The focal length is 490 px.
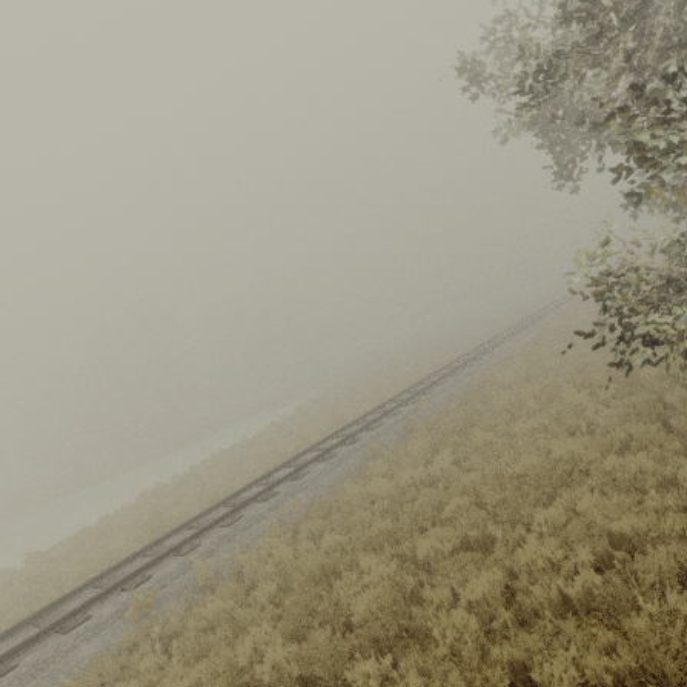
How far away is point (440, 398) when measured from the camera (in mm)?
18587

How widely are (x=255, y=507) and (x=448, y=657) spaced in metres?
8.22

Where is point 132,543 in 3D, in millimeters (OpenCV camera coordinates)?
(-6569, 6201, 16431)

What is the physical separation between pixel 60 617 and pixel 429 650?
25.4 feet

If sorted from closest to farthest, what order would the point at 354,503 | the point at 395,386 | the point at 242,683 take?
the point at 242,683
the point at 354,503
the point at 395,386

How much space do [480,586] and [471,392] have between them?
37.7ft

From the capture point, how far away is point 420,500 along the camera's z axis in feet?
33.4

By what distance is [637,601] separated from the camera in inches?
201

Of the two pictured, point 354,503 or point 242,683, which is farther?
point 354,503

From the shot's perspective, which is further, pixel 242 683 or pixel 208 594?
pixel 208 594

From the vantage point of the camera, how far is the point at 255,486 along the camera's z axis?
620 inches

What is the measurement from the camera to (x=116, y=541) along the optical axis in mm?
16729

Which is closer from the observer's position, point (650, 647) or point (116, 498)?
point (650, 647)

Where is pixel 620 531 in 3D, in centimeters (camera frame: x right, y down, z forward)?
(356, 239, 635)

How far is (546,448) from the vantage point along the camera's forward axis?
10306mm

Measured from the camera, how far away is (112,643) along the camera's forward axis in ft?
29.9

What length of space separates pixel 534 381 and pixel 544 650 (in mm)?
11101

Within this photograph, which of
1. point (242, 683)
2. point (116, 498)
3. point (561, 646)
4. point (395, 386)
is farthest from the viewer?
point (116, 498)

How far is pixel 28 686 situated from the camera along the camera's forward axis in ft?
28.6

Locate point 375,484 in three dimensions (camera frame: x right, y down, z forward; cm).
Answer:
(78, 324, 1172)
